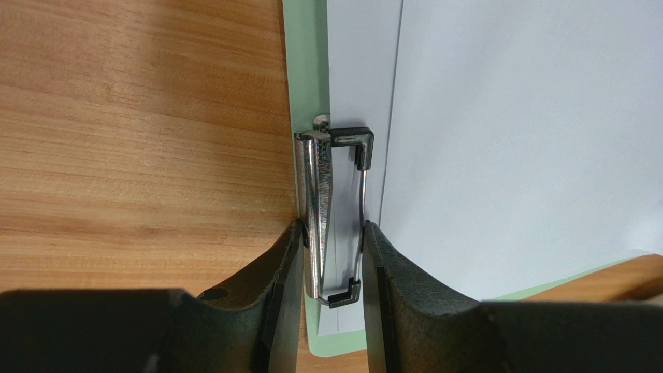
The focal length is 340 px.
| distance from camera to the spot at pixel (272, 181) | 13.6 centimeters |
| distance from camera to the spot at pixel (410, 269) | 9.4 centimeters |
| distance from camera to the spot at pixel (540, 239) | 21.7 centimeters |
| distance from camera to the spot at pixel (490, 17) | 12.3 centimeters |
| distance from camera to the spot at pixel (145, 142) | 11.2 centimeters |
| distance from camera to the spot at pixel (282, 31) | 10.6 centimeters |
